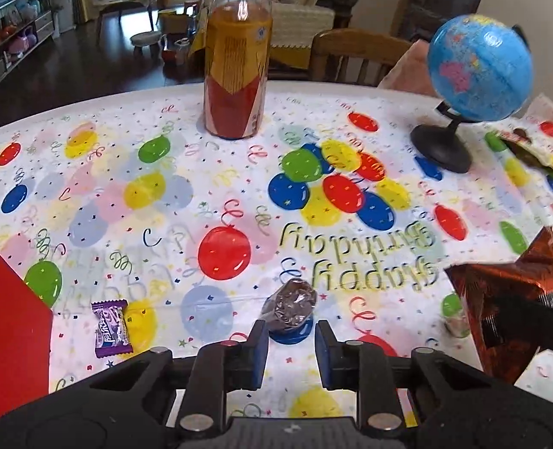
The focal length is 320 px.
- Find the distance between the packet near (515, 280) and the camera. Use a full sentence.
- The distance from the camera to the packet near (515, 280) is 12.4 cm.
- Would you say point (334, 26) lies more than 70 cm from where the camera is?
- yes
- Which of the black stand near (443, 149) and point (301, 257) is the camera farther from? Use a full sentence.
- In this photo, of the black stand near (443, 149) and point (301, 257), the more distant one is the black stand near (443, 149).
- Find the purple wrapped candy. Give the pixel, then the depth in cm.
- (111, 328), 19.5 cm
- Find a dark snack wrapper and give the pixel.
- (526, 146)
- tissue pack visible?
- no
